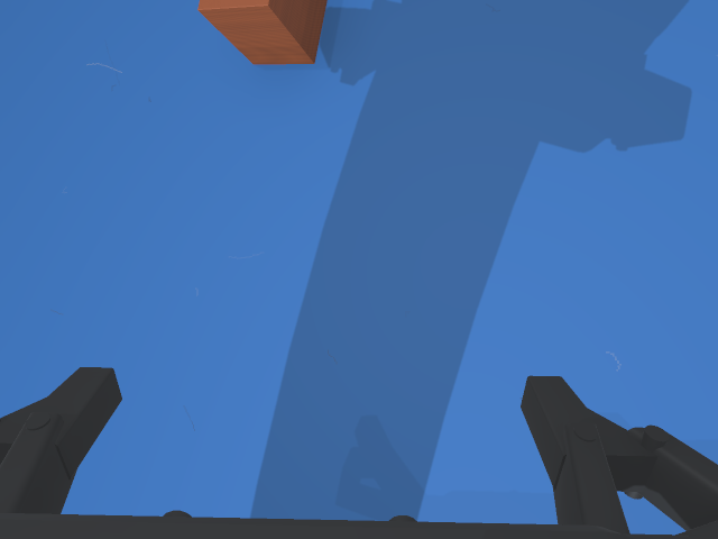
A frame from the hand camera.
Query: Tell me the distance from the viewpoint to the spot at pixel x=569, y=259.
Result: 215 mm
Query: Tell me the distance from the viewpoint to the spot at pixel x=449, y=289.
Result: 231 mm
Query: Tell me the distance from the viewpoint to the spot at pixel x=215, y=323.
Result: 275 mm
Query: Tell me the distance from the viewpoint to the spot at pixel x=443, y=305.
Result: 231 mm
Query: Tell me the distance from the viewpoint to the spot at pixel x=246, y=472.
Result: 256 mm
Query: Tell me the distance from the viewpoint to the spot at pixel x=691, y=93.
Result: 206 mm
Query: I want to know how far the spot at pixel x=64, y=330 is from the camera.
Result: 316 mm
